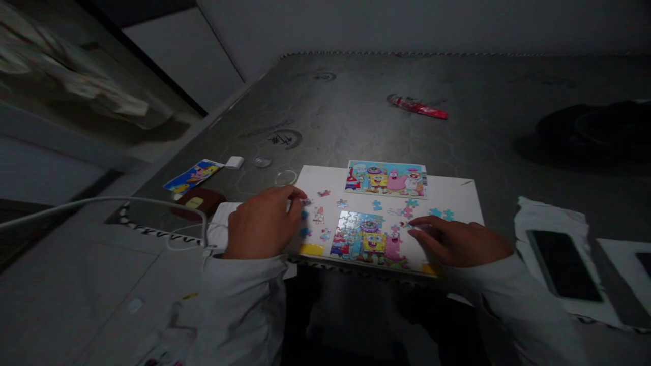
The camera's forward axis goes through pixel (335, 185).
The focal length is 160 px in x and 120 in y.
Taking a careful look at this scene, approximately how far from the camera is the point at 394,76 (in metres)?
0.803

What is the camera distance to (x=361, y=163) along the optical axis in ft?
1.116

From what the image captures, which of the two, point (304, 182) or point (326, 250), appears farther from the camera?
point (304, 182)

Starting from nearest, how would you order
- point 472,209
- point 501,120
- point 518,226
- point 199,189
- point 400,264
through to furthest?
point 400,264 → point 472,209 → point 518,226 → point 199,189 → point 501,120

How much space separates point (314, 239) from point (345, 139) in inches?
18.14

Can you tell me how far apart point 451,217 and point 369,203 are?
5.48 inches

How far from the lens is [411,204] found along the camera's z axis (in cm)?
28.7

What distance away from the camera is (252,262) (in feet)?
0.500

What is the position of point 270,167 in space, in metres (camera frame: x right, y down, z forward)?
(-0.211, -0.076, 0.511)

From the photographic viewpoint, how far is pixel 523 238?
359 mm

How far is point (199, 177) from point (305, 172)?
0.402 meters

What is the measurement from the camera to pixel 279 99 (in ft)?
2.394

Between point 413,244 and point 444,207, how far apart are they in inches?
3.99

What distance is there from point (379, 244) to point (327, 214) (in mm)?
106

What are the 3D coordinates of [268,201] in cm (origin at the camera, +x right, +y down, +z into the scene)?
(-8.1, 2.5, 19.2)

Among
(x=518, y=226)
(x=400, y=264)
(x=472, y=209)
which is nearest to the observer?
(x=400, y=264)

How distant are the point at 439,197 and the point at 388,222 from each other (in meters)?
0.116

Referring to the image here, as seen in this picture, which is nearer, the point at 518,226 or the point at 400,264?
the point at 400,264

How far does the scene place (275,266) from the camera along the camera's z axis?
0.531ft

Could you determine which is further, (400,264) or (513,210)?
(513,210)

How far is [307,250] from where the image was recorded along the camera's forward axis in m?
0.259

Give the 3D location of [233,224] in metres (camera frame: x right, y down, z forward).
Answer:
(-0.119, 0.060, 0.183)

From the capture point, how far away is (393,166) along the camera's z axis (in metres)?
0.329
